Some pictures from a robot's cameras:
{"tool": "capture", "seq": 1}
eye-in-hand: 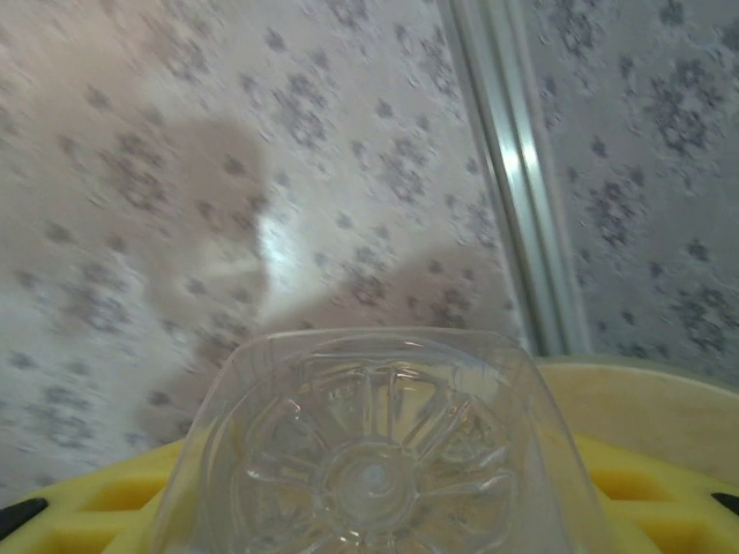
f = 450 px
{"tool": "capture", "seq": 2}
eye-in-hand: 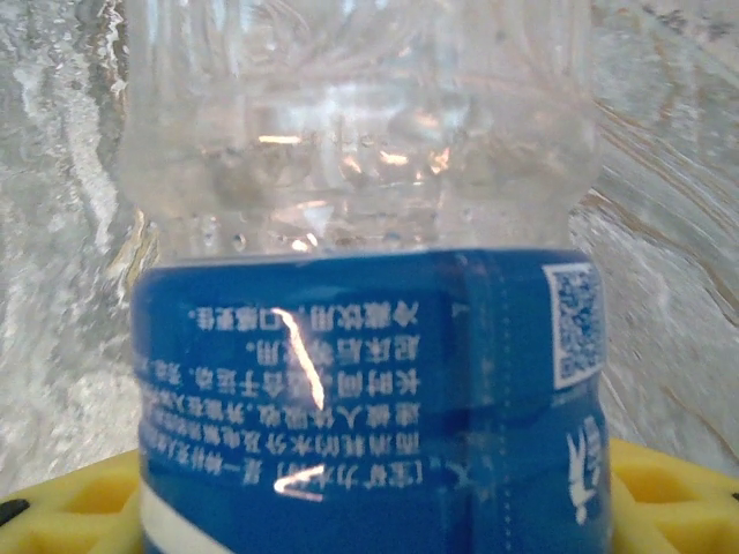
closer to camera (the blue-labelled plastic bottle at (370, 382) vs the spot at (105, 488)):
the blue-labelled plastic bottle at (370, 382)
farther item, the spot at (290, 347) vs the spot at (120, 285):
the spot at (120, 285)
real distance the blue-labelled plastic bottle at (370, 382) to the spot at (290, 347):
0.9 centimetres
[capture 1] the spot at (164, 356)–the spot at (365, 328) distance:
14.9 centimetres
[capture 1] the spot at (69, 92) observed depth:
26.7 centimetres
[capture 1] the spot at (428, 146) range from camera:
34.8 centimetres
